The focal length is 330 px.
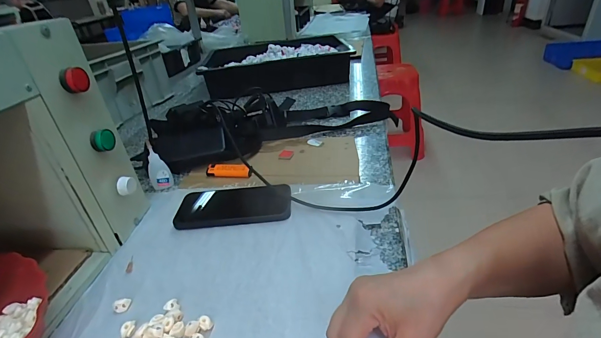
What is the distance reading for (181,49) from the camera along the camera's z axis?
4.329 feet

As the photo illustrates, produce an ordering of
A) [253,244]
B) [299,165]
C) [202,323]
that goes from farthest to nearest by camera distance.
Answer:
[299,165] → [253,244] → [202,323]

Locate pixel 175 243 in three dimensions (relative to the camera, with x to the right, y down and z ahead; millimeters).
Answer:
(-167, 99, 437)

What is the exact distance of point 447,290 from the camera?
253 millimetres

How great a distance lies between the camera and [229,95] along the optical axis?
3.124 ft

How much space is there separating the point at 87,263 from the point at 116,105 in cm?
55.2

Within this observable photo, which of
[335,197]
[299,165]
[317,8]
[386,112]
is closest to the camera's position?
[335,197]

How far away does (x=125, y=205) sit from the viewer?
0.460 meters

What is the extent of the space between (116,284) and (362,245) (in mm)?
296

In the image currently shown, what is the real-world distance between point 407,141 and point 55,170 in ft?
5.797

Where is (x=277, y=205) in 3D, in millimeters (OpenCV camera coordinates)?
(-33, 51, 458)

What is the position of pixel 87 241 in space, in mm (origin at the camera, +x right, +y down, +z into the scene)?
(-274, 93, 420)

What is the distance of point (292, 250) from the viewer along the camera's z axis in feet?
1.312

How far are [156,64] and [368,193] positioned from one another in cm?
81.2

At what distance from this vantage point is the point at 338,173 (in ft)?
1.779

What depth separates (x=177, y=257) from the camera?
1.356 ft

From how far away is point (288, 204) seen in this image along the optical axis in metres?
0.459

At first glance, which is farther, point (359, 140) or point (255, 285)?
point (359, 140)

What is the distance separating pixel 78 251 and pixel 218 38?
147.2 centimetres

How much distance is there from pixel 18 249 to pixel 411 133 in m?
1.791

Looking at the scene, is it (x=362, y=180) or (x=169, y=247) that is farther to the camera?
(x=362, y=180)

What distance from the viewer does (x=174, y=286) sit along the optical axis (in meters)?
0.375

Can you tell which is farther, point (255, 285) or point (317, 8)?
point (317, 8)
